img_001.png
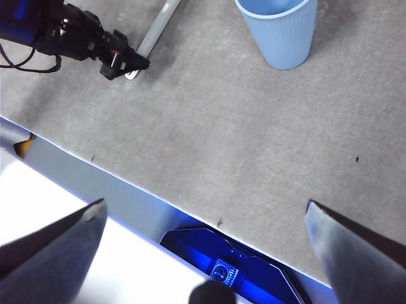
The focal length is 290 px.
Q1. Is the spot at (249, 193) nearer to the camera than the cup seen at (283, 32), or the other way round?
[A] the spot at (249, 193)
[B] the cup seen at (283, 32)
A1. B

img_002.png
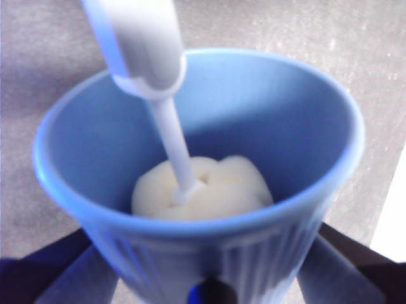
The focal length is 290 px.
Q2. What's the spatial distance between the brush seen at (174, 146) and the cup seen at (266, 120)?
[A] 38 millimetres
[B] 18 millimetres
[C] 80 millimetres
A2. A

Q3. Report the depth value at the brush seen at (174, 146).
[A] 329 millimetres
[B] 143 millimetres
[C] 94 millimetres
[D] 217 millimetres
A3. C

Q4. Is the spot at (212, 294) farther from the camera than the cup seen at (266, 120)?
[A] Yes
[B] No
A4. B

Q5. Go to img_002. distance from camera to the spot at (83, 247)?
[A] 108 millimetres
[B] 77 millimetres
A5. B

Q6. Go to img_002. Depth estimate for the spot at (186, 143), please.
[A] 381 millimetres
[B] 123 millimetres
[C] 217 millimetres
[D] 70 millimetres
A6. B

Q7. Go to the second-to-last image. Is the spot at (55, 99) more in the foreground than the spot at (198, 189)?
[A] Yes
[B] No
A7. B

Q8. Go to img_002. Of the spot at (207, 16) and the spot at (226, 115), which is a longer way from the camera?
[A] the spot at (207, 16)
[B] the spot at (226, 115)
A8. A

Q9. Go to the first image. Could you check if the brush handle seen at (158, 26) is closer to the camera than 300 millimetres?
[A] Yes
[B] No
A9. B

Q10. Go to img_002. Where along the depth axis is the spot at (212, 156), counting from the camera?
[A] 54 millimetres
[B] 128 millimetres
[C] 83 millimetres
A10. B

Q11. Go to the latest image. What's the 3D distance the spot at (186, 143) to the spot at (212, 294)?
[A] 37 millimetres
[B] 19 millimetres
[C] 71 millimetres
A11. C

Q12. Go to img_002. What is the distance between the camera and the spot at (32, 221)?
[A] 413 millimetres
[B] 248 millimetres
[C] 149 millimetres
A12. C

